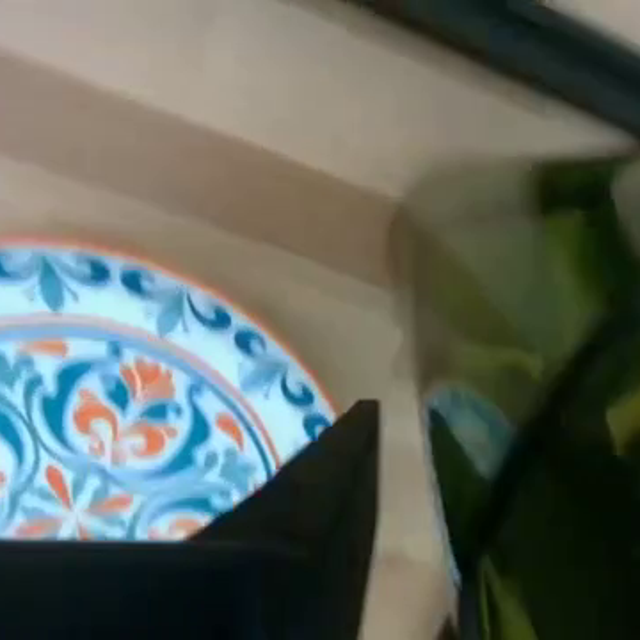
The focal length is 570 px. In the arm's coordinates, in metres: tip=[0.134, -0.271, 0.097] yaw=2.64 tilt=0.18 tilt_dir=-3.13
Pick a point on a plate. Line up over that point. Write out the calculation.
Plate: pixel (57, 399)
Spot straight below the gripper: (361, 300)
Gap right in the picture ≈ -0.104 m
Gap up in the picture ≈ -0.029 m
Picture right, in the arm's axes = (cos(yaw), sin(yaw)) = (cos(2.64), sin(2.64)) = (-0.877, 0.481)
Picture up, in the arm's axes = (-sin(yaw), cos(yaw)) = (-0.481, -0.877)
Move = gap right · picture right + gap up · picture up = -0.104 · (-0.877, 0.481) + (-0.029) · (-0.481, -0.877) = (0.105, -0.025) m
Goal = tip + move = (0.134, -0.271) + (0.105, -0.025) = (0.239, -0.296) m
Length of the move = √(0.105² + (-0.025)²) = 0.108 m
Lined up to begin with (within 0.02 m)? 0.108 ≥ 0.02, so no
